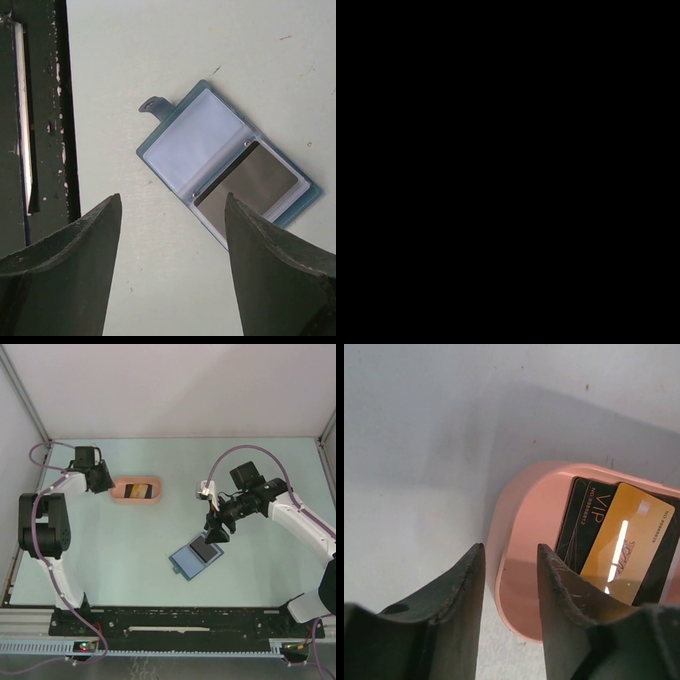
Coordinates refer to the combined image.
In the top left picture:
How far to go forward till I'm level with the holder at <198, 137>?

The along-axis distance from the fingertips to the holder at <198, 137> works out to 13.1 centimeters.

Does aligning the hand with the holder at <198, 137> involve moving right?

Yes.

